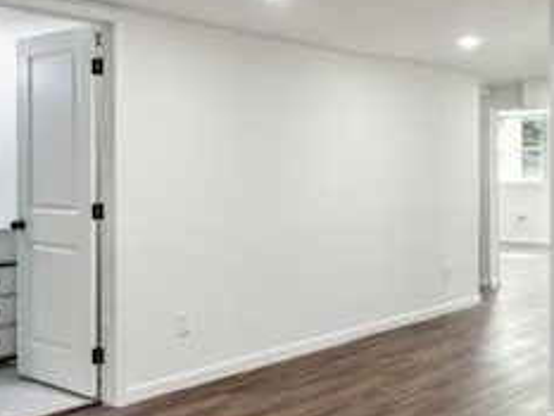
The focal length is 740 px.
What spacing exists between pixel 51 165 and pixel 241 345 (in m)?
1.72

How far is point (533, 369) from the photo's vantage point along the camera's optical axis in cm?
506

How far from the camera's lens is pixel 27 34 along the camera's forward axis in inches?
208

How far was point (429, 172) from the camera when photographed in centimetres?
677

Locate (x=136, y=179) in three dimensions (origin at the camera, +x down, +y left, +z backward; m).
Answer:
(-0.17, 0.82, -4.48)

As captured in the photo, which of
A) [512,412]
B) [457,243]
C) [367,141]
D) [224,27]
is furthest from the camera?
[457,243]

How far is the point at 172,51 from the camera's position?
468cm

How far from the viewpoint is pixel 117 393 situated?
4.40 metres

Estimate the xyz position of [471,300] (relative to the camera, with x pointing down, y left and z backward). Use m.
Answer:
(0.93, -1.97, -7.39)

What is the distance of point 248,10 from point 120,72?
0.84 m

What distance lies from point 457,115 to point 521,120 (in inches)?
236

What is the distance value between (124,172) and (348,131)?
84.1 inches

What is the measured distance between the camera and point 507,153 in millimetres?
12867

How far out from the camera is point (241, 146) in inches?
201

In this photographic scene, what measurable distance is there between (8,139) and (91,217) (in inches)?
59.4

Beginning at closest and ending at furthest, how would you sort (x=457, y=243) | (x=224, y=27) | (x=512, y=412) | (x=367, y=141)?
(x=512, y=412) → (x=224, y=27) → (x=367, y=141) → (x=457, y=243)

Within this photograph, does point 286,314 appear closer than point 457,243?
Yes

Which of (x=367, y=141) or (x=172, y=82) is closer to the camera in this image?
(x=172, y=82)

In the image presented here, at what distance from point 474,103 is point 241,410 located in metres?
4.37

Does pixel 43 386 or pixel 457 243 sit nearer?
pixel 43 386

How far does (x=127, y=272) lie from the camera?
4440 millimetres

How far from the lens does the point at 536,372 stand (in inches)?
197

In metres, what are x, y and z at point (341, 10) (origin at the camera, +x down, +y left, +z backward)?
(-1.19, -0.39, -4.48)
